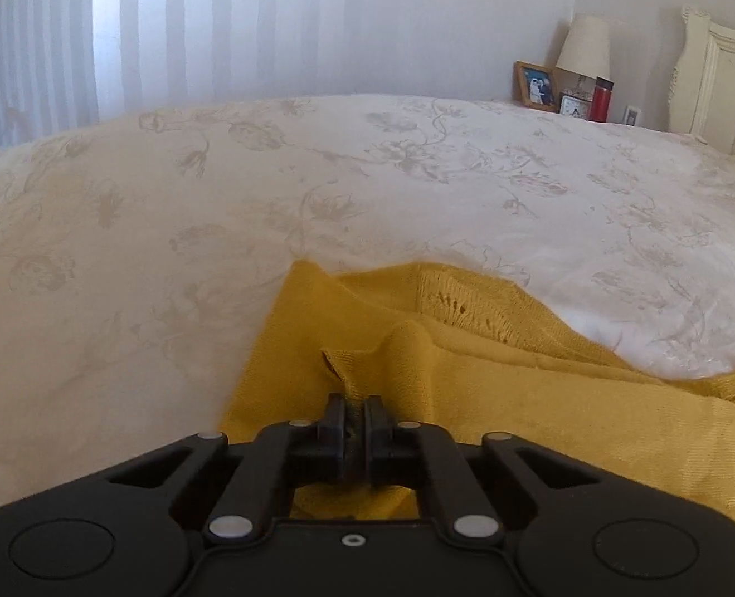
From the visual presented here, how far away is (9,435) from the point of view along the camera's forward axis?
4.69 inches

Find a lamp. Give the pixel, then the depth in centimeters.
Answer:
[583,47], 106.0 centimeters

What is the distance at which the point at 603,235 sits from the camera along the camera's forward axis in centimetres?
30.6

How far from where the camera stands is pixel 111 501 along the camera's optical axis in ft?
0.177

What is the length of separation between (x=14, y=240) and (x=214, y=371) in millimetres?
211

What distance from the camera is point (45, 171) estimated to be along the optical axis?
0.916 ft

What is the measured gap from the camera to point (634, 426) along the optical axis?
0.148 m

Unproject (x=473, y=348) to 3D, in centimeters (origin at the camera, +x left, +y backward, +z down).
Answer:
(-4.8, -18.3, 2.3)

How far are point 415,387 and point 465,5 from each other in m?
1.378

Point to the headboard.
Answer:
[714, 72]

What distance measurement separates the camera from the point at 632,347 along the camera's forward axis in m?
0.197

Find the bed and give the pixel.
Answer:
[183,257]

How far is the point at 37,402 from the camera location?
137 mm

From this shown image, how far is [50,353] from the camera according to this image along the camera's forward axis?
0.160 meters

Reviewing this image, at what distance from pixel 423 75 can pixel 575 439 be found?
127.0cm

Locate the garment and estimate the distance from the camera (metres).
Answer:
(545, 406), 0.157 metres

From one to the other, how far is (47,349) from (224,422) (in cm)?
10.9

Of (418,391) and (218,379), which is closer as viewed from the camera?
(418,391)

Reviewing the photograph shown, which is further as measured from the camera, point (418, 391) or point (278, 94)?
point (278, 94)

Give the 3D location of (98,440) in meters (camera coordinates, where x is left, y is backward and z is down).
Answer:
(0.105, -0.131, 0.055)

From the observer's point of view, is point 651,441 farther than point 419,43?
No
